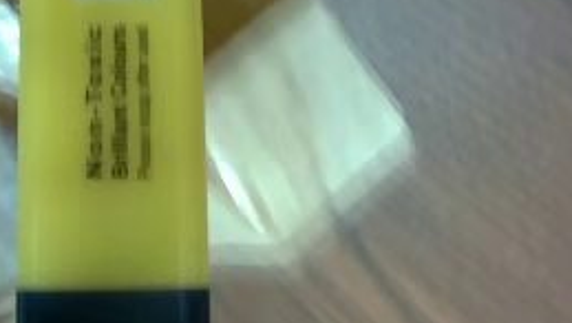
Point (372, 295) or the yellow marker seen at (113, 47): which one is farther away from the camera? point (372, 295)
What's the length of the vector from point (149, 310) to the yellow marker seen at (113, 47), in m? Just the number. 0.03
please estimate depth for point (323, 111)
In m, please. Just the number. 0.19
Point (473, 40) or point (142, 144): which one is nearer the camera? point (142, 144)
Would you say point (149, 310) sits under 0.2 meters away from the camera? Yes.
How far does the camera sit from point (65, 122), in m? Just the number. 0.09
How far is point (85, 69) from where the picture was taken, in m? Just the number. 0.09
